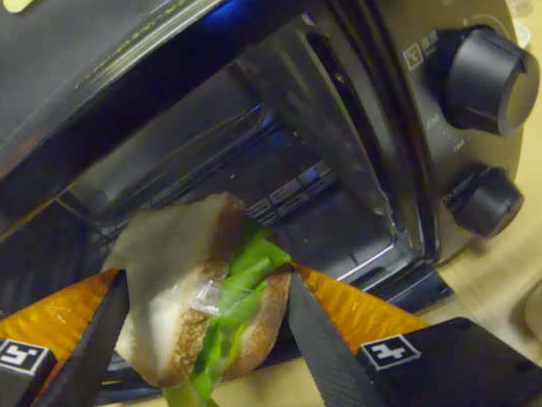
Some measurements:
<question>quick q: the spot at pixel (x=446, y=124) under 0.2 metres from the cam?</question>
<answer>yep</answer>
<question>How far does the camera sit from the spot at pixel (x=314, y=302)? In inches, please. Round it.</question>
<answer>5 inches, roughly.</answer>
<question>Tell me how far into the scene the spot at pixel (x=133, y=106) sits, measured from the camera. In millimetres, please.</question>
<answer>61 millimetres from the camera.</answer>
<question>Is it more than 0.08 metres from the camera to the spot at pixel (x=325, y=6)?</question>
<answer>nope</answer>
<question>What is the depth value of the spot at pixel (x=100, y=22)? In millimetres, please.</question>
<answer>Looks like 349 millimetres.</answer>
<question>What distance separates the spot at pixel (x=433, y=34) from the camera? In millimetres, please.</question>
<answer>About 67 millimetres from the camera.</answer>
